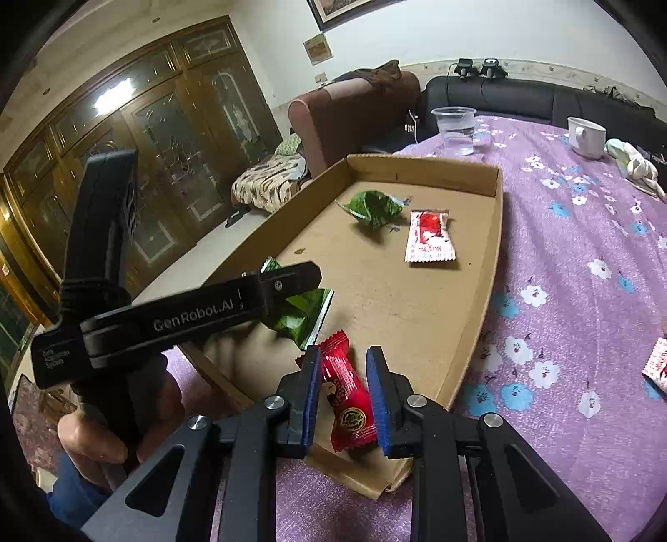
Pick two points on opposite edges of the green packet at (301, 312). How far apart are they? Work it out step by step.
Real size: about 4.4 cm
Endpoints: (286, 336), (319, 288)
Size in the image = sqrt((319 - 286)^2 + (336 - 288)^2) = 58 px
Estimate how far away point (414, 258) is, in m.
0.194
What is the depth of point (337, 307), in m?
0.190
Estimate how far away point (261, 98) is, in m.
2.492
